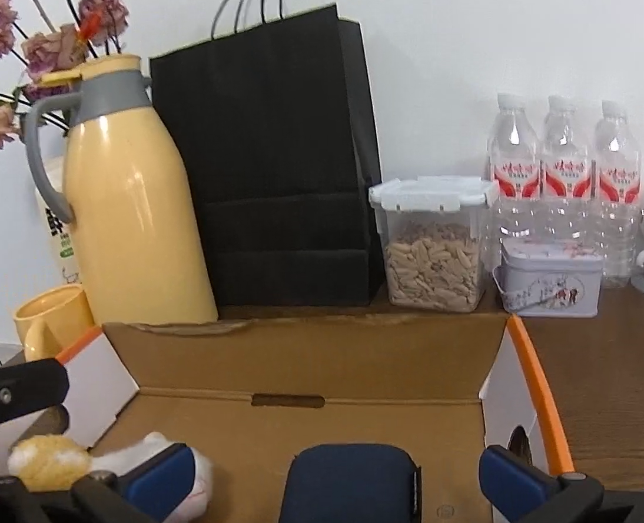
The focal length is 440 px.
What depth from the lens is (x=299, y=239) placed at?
18.98 inches

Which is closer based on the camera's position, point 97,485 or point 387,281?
point 97,485

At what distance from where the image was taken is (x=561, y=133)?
437 mm

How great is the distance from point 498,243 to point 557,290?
0.084m

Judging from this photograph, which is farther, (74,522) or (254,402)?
(254,402)

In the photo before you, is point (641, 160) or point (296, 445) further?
point (641, 160)

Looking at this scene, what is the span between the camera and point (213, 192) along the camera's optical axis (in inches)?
19.91

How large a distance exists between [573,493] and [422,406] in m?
0.228

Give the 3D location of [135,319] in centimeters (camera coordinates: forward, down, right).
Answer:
(40.9, 5.2, -18.7)

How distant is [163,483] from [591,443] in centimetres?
25.9

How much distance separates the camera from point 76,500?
0.229ft

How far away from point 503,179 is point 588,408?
0.911 feet

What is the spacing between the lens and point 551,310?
398mm

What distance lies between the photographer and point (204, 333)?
316mm

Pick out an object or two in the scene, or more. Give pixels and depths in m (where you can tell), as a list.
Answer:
- dark blue pouch [350,500]
- snack container [432,244]: 0.418 m
- box [315,356]: 0.302 m
- tin [553,276]: 0.389 m
- plush toy [50,459]: 0.180 m

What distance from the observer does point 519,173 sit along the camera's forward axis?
0.448 m

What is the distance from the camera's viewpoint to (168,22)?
1.810 feet

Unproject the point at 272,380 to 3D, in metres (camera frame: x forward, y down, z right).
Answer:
(0.318, 0.088, -0.037)
